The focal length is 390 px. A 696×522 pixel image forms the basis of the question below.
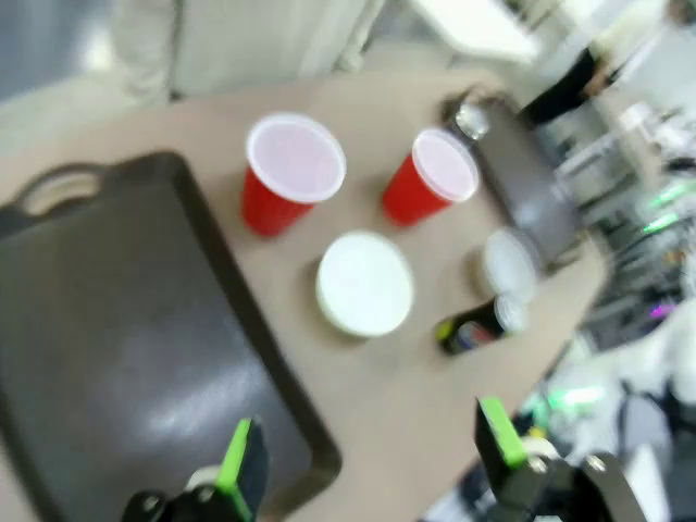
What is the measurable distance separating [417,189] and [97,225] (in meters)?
0.363

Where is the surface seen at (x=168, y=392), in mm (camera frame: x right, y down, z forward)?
(-157, 113, 328)

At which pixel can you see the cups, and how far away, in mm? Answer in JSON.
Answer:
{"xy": [291, 175], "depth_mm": 394}

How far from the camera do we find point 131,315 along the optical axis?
1.103ft

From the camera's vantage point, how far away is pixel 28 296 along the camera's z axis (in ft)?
0.942

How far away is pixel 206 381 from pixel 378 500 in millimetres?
235

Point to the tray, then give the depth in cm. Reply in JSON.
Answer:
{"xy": [110, 327], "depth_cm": 32.2}

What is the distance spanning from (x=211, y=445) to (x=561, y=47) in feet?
13.330

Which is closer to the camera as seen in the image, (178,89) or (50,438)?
(50,438)

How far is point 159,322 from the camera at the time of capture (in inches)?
13.72

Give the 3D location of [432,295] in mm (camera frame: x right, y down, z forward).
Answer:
(126, 35, 524)

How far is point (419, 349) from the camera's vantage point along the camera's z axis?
485mm

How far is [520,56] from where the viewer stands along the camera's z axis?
113.8 cm

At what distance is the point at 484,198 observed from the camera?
25.78 inches

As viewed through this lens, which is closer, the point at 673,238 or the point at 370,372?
the point at 370,372

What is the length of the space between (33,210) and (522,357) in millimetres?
682

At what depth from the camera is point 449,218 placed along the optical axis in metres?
0.593

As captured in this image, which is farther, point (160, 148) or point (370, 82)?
point (370, 82)

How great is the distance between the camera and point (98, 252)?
0.339 metres
